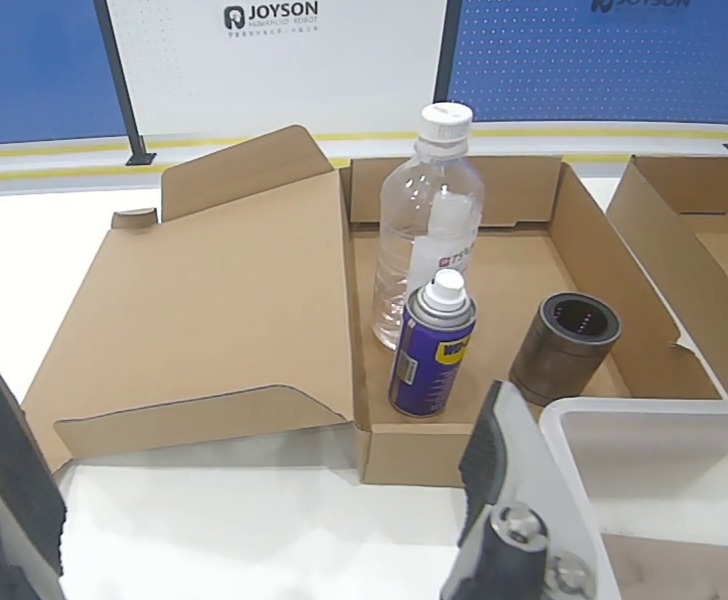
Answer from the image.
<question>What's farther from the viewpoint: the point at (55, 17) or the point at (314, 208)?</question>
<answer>point at (55, 17)</answer>
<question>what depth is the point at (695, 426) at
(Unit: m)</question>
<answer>0.28</answer>
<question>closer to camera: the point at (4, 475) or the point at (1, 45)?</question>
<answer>point at (4, 475)</answer>
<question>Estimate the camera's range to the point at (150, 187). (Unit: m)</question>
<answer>2.23</answer>
